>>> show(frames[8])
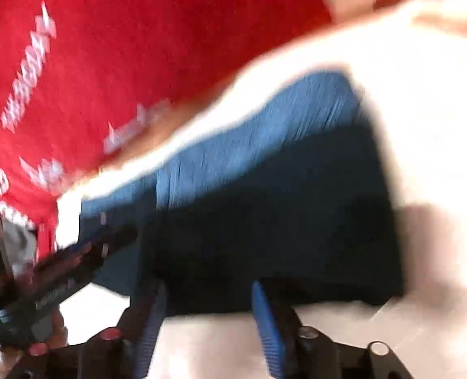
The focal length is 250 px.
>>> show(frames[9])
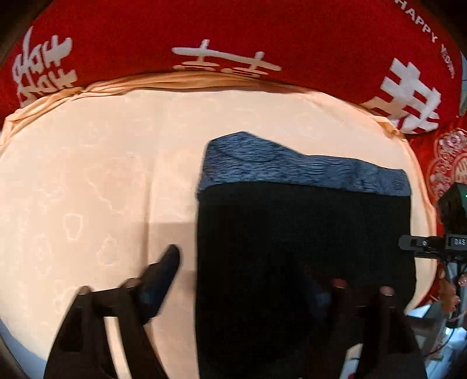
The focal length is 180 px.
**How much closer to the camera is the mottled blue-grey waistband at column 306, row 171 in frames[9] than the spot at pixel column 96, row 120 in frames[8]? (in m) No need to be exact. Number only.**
0.21

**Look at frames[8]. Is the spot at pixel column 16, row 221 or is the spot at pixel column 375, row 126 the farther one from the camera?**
spot at pixel column 16, row 221

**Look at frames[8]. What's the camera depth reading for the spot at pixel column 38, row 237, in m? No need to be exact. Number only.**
1.05

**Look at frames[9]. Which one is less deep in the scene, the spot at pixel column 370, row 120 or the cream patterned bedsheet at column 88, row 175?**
cream patterned bedsheet at column 88, row 175

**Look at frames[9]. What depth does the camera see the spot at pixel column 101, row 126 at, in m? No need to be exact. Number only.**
0.20

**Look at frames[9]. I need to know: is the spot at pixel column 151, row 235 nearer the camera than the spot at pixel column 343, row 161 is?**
No

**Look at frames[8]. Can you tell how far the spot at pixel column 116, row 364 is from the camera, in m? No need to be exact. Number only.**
0.06

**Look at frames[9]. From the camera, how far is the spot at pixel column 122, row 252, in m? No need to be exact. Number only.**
0.17

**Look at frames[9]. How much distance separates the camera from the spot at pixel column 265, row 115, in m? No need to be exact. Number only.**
0.25

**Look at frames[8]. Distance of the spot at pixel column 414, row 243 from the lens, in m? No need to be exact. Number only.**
0.14

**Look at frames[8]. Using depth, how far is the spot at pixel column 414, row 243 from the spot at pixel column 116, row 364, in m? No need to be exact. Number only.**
0.19

